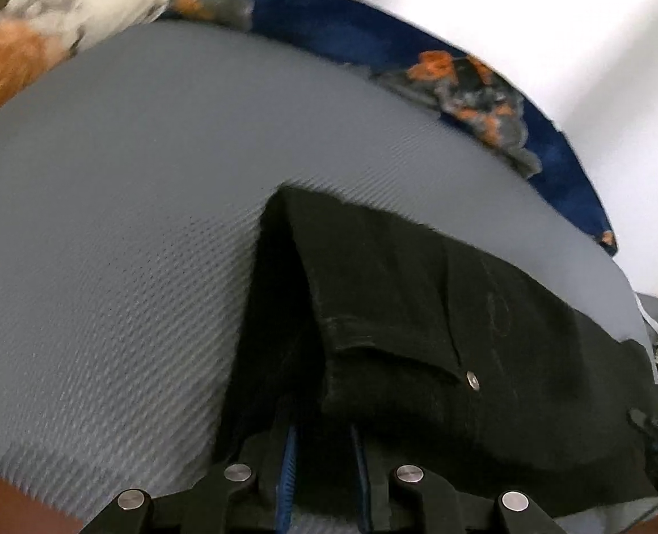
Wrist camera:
I'd like to know the distance between the spot at pixel (245, 293) and the spot at pixel (195, 143). Measure in millimetres.
About 139 mm
Looking at this photo, what's the depth of the spot at pixel (195, 143)? Measure in millimetres.
About 245 mm
Which of the spot at pixel (391, 89) and the spot at pixel (174, 504) is at the front, depth-wise?
The spot at pixel (174, 504)
Please estimate how far the spot at pixel (385, 497) lies from the spot at pixel (431, 96). Measure in millimetres.
About 542 mm
Could you estimate how far the spot at pixel (431, 96) is from the camera? Measure in millimetres.
About 477 mm
